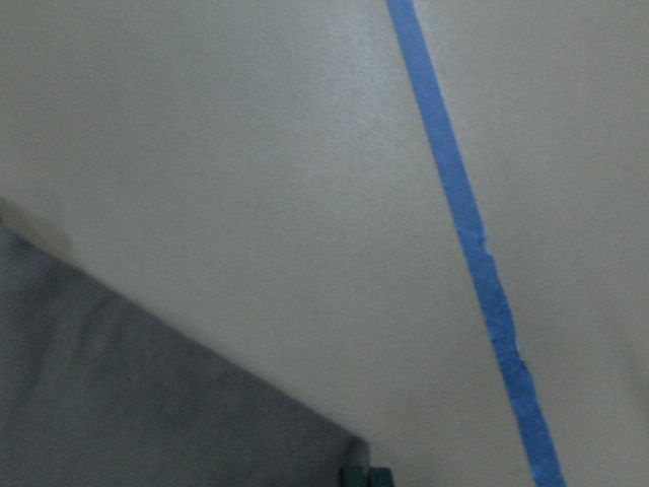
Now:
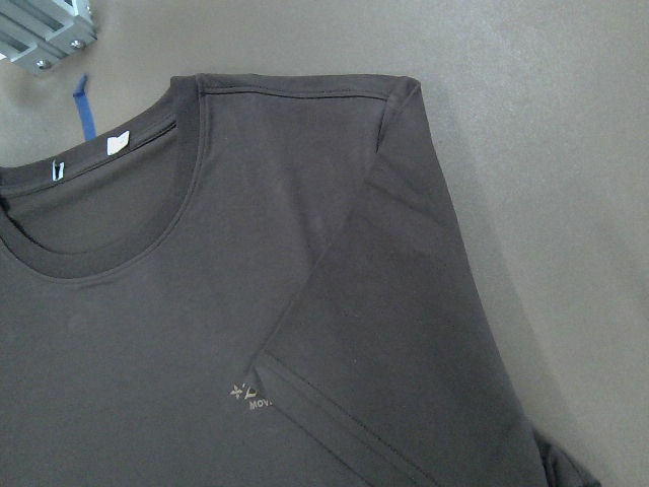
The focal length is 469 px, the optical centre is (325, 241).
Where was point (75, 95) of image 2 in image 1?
out of view
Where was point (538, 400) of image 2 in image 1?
out of view
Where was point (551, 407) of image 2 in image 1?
out of view
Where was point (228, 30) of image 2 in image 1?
out of view
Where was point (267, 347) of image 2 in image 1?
out of view
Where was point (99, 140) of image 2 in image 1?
out of view
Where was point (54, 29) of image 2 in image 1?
out of view
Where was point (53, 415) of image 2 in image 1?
out of view
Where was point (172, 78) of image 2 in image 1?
out of view
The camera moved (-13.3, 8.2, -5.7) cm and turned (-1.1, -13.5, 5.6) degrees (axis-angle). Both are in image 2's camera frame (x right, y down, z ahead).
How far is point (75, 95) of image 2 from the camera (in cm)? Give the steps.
In image 1: out of view, so can't triangulate
Depth by eye ≈ 34.8 cm
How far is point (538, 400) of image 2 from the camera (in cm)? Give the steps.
In image 1: out of view, so can't triangulate
Depth by eye ≈ 23.4 cm
